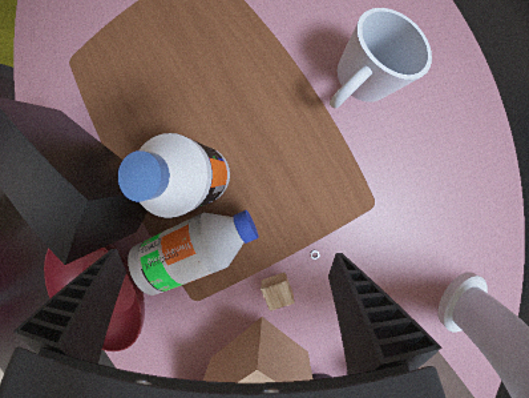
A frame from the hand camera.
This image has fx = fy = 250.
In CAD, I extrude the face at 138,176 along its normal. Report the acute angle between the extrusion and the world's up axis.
Approximately 0 deg.
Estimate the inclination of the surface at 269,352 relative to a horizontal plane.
Approximately 90 deg.
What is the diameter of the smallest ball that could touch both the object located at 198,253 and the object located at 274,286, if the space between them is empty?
Approximately 4cm.
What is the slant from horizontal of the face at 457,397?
Approximately 90 deg.
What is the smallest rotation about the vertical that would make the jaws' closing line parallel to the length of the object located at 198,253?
Approximately 25 deg.
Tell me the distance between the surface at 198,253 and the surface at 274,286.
Approximately 9cm.
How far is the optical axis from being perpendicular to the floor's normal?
Approximately 84 deg.
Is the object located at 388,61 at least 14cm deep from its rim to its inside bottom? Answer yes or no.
No.
